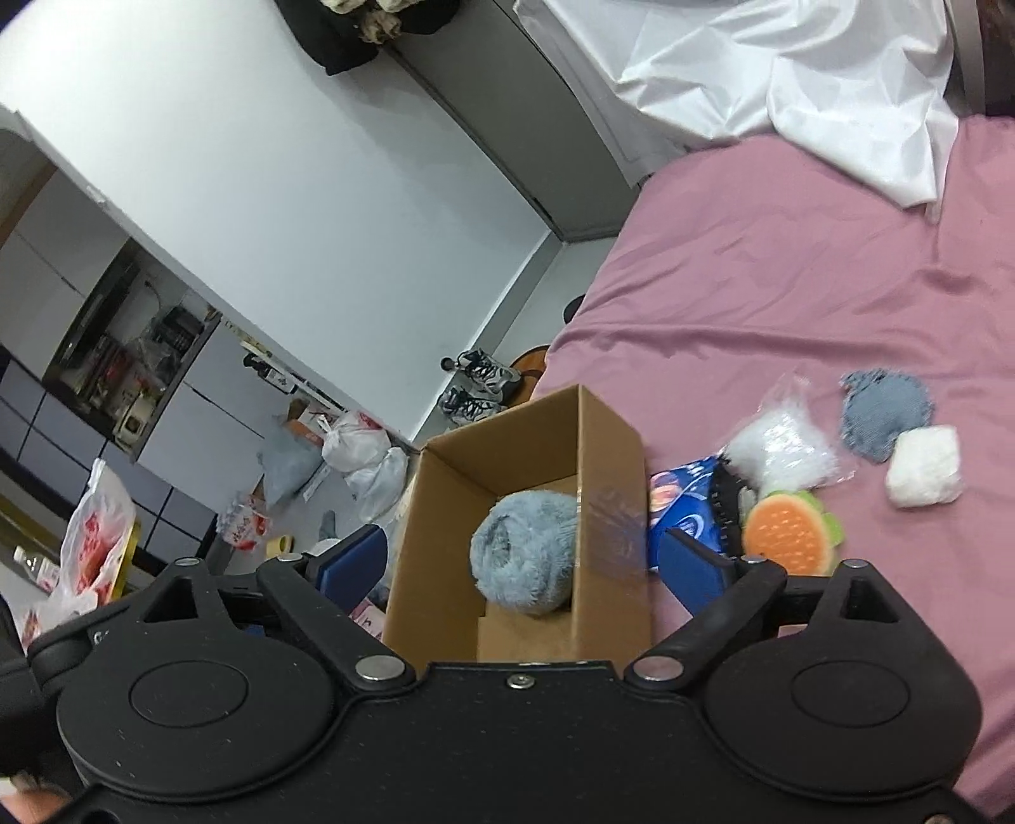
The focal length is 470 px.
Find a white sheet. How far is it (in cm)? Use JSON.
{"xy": [847, 78], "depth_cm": 36.0}
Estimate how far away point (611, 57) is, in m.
0.49
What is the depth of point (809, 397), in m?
0.27
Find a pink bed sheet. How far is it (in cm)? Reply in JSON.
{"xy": [752, 264], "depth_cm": 36.0}
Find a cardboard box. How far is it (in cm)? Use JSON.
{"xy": [565, 442], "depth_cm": 33.2}
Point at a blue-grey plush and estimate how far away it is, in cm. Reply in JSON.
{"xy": [523, 547], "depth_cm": 28.2}
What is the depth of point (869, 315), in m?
0.26
